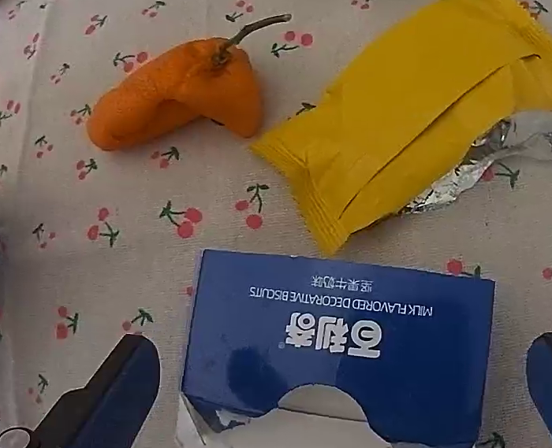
How far is pixel [297, 10] from the torn blue biscuit box at pixel [342, 353]?
Answer:
around 0.146 m
Pixel [39, 289] from pixel [485, 254], distance?
Answer:
around 0.176 m
camera to the torn blue biscuit box at pixel [342, 353] distance pls
Answer:
around 0.127 m
Pixel [285, 177] closer than pixel [46, 158]?
Answer:
yes
Need the farther of pixel [39, 289] and pixel [485, 254] from the camera.
Answer:
pixel [39, 289]
Measured from the camera, is pixel [297, 10] farther than pixel [540, 87]?
Answer:
yes
Checking: how far is pixel [495, 358] from my camera right now?
Answer:
around 0.138 m
